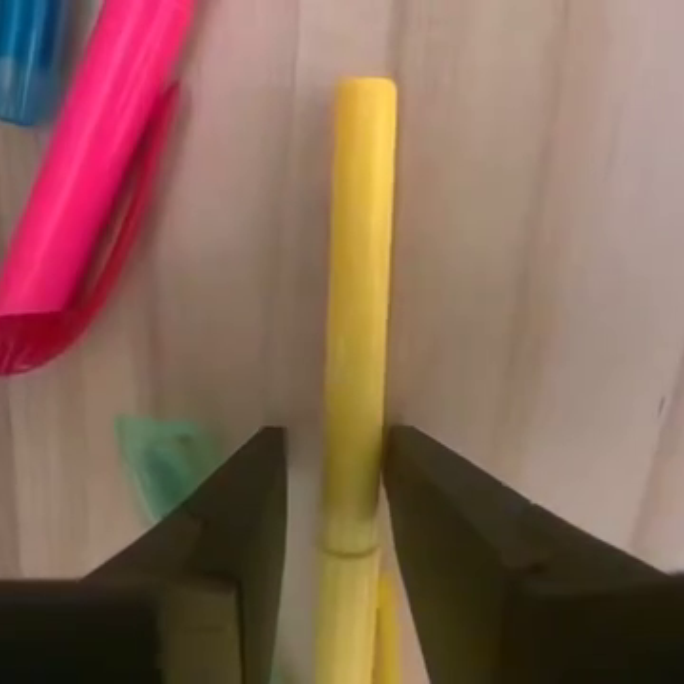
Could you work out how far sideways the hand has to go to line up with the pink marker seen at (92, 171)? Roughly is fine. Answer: Left: 4 centimeters.
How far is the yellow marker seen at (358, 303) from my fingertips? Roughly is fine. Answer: About 3 centimeters.
